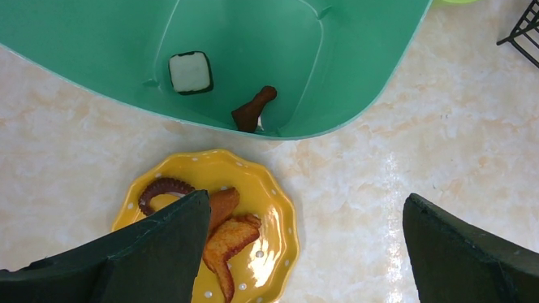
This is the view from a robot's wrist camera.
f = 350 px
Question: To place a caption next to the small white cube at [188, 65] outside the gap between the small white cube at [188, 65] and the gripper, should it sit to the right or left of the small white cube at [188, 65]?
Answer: left

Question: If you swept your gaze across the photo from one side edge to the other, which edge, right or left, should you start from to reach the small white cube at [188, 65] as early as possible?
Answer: left

